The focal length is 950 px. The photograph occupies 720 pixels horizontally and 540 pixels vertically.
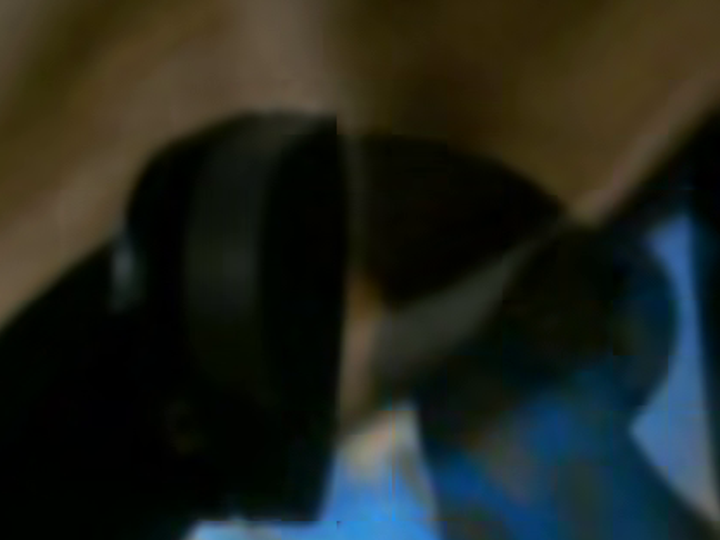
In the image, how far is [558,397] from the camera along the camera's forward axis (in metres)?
0.103

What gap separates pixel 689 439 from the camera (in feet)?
0.322

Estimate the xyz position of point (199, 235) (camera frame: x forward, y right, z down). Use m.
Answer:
(0.084, -0.013, -0.003)

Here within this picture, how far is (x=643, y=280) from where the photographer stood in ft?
0.309

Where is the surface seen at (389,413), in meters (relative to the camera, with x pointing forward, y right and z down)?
(0.111, 0.004, 0.017)

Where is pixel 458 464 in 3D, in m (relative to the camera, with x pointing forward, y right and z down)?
(0.111, 0.012, 0.023)

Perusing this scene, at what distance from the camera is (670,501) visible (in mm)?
99

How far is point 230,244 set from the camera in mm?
83

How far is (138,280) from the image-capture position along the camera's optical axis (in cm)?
8.5

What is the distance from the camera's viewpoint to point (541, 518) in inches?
4.16

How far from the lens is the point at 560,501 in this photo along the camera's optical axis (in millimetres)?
105

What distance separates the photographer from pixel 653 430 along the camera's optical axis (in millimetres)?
100
